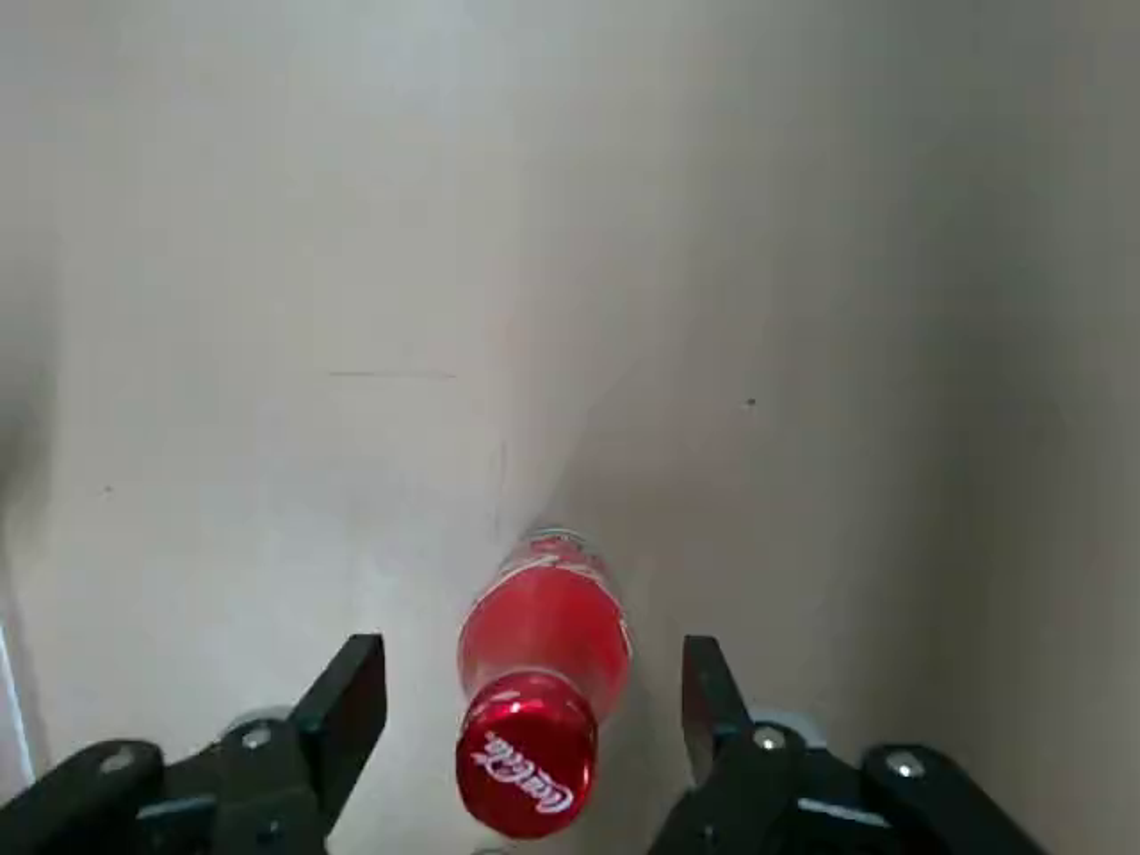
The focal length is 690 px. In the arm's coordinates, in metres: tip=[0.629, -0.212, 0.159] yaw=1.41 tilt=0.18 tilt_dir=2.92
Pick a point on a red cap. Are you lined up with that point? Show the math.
Red cap: at (528, 738)
Spot straight below the gripper: (536, 661)
Error right in the image ≈ 0.000 m
Error up in the image ≈ -0.007 m
Image right, in the arm's axes = (cos(yaw), sin(yaw)) = (cos(1.41), sin(1.41)) = (0.160, 0.987)
Image up, in the arm's axes = (-sin(yaw), cos(yaw)) = (-0.987, 0.160)
Move = error right · image right + error up · image up = 0.000 · (0.160, 0.987) + (-0.007) · (-0.987, 0.160) = (0.007, -0.001) m
Goal = tip + move = (0.629, -0.212) + (0.007, -0.001) = (0.636, -0.213) m
Distance to move = √(0.007² + (-0.001)²) = 0.007 m
Lined up (within 0.02 m)? 0.007 < 0.02, so yes
